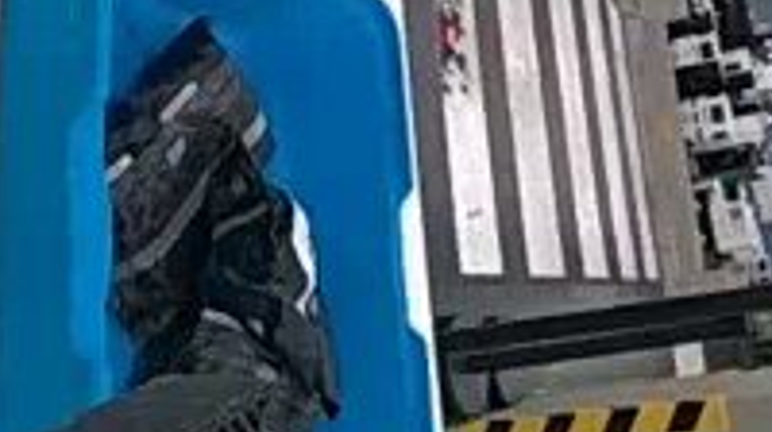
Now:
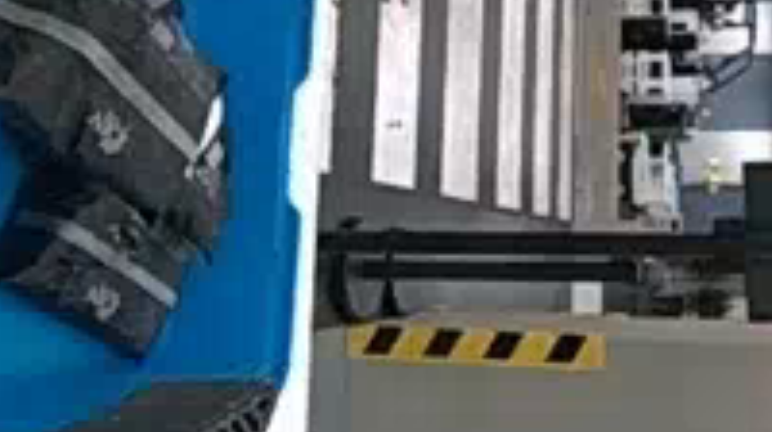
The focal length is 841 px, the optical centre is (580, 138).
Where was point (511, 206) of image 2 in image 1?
[599, 275]
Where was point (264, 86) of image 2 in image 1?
[365, 209]
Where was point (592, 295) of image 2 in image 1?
[695, 353]
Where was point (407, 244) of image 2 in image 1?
[509, 335]
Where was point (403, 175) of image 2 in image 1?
[490, 262]
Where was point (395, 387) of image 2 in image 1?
out of view
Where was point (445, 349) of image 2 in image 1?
out of view
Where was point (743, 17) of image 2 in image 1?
out of view
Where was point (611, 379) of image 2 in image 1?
out of view
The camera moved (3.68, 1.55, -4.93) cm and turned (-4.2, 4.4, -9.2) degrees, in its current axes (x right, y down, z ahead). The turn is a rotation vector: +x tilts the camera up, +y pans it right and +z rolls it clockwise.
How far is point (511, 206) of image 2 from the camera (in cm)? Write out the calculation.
Same point in image 1: (599, 275)
Lens distortion: small
With the camera's turn undone = (599, 275) rotated by (4.2, -4.4, 9.2) degrees = (518, 209)
Parallax in x = 518 − 511 = 7 px, too small to triangulate
Estimated depth ≈ 470.2 cm
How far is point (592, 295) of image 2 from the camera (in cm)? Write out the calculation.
Same point in image 1: (695, 353)
Lens distortion: small
With the camera's turn undone = (695, 353) rotated by (4.2, -4.4, 9.2) degrees = (599, 298)
Parallax in x = 599 − 592 = 7 px, too small to triangulate
Estimated depth ≈ 770.5 cm
